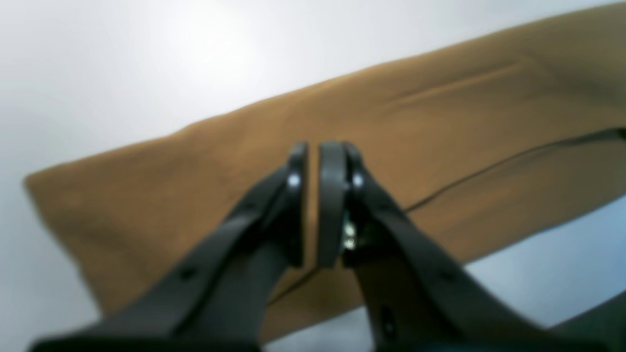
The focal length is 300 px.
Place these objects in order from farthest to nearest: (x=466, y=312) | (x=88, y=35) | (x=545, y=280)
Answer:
(x=545, y=280) → (x=88, y=35) → (x=466, y=312)

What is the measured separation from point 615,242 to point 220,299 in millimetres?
331

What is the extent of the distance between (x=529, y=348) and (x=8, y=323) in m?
0.256

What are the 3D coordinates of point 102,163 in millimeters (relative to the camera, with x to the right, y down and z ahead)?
(-119, -7, 171)

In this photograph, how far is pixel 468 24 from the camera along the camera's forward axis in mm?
203

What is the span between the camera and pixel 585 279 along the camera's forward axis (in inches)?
9.43

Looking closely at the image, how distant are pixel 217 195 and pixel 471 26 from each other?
0.203 m

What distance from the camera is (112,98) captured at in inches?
6.76

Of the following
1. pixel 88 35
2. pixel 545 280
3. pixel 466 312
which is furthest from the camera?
pixel 545 280

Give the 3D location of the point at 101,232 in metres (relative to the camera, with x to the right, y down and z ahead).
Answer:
(-0.122, 0.033, 0.172)

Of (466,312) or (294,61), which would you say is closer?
(466,312)

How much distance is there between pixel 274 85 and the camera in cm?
18.6

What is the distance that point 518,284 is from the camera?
0.749 feet

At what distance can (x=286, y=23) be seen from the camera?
0.184 meters

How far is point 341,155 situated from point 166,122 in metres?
0.125

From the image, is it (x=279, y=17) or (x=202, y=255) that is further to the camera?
(x=279, y=17)

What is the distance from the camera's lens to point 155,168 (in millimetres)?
176

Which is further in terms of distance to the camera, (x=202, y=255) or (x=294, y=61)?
(x=294, y=61)

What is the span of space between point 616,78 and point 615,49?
22mm

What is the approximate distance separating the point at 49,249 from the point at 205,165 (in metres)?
0.102

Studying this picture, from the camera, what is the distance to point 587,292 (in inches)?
9.50

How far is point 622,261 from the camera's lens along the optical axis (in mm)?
245

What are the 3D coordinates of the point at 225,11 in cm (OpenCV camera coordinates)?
(-5.1, -9.7, 17.7)
